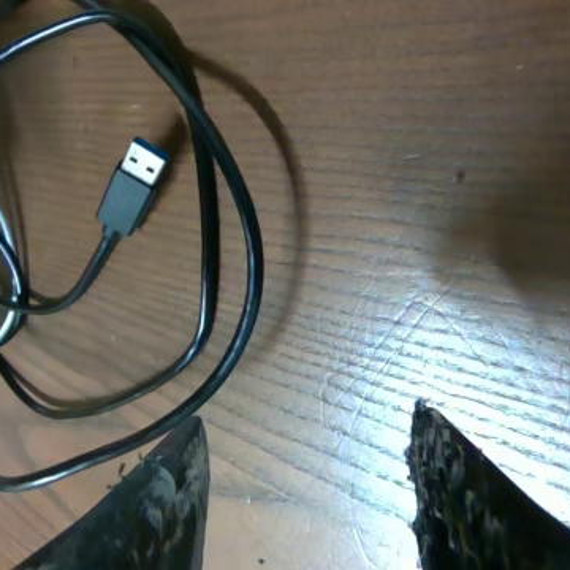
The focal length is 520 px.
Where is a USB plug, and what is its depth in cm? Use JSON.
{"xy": [130, 195], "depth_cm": 17.4}
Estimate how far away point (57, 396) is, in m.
0.24
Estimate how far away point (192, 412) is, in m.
0.19
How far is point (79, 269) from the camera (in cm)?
21.4
